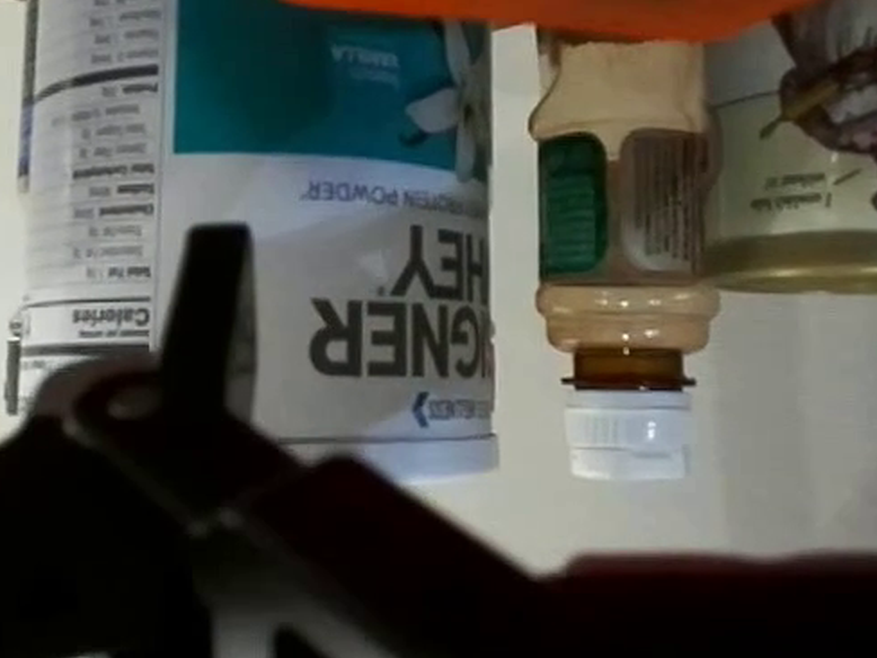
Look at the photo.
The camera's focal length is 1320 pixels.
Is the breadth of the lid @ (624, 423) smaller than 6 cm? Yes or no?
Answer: yes
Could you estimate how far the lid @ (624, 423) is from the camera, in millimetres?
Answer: 302 mm
